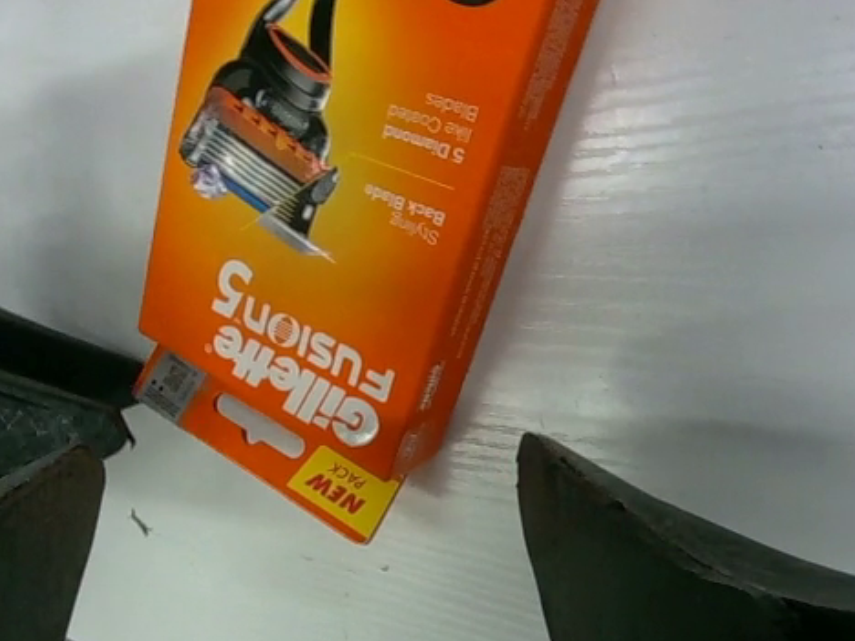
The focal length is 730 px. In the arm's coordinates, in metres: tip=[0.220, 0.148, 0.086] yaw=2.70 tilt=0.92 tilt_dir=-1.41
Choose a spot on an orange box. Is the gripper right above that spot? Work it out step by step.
Orange box: pixel (335, 231)
Going straight down, the gripper lands at: (400, 421)
Error right in the picture: about -0.016 m
Error up in the picture: about 0.046 m
Picture right, in the arm's axes = (cos(yaw), sin(yaw)) = (cos(2.70), sin(2.70)) = (-0.904, 0.427)
Picture up, in the arm's axes = (-sin(yaw), cos(yaw)) = (-0.427, -0.904)
Move = error right * picture right + error up * picture up = -0.016 * (-0.904, 0.427) + 0.046 * (-0.427, -0.904) = (-0.005, -0.048) m
New position = tip + move = (0.220, 0.148) + (-0.005, -0.048) = (0.215, 0.100) m
Length of the move = sqrt((-0.005)^2 + (-0.048)^2) = 0.048 m
Lined up (within 0.02 m)? 0.048 >= 0.02, so no
